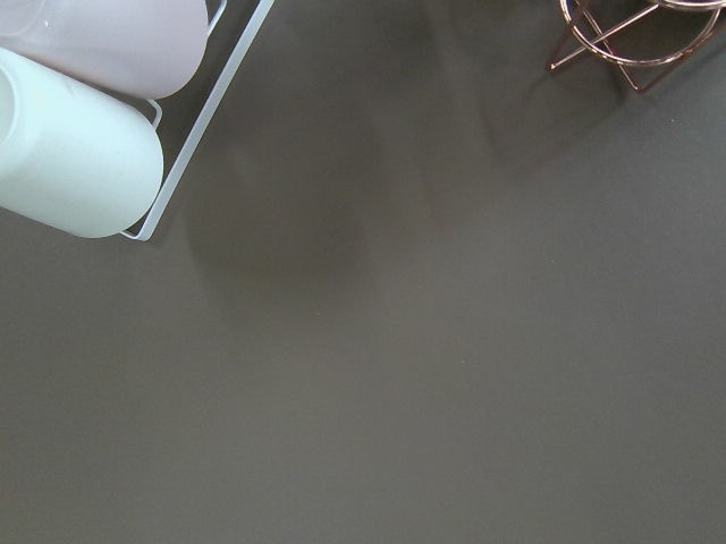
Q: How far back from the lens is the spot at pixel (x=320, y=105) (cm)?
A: 35.6 cm
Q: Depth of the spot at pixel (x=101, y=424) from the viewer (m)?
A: 0.359 m
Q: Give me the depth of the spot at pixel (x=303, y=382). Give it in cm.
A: 35.0 cm
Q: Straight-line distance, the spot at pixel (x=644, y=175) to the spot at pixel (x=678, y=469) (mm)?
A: 187 mm
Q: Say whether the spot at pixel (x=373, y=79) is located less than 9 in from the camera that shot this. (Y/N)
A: N
